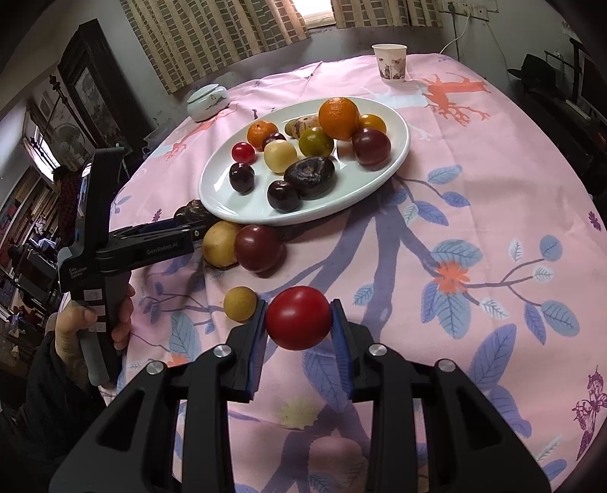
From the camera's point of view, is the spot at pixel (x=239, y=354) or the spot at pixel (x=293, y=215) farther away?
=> the spot at pixel (x=293, y=215)
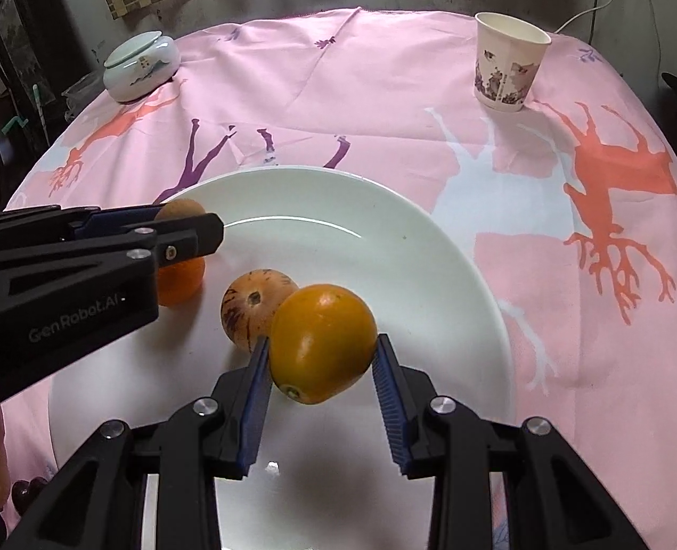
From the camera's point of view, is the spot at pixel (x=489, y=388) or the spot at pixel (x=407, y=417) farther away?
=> the spot at pixel (x=489, y=388)
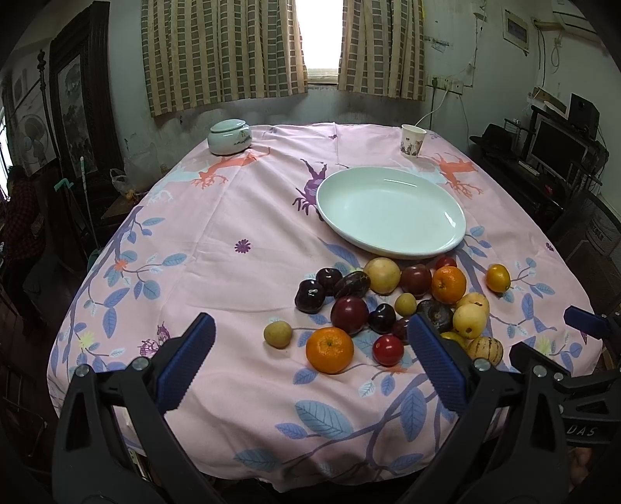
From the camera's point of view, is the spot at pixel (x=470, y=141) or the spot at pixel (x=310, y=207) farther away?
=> the spot at pixel (x=470, y=141)
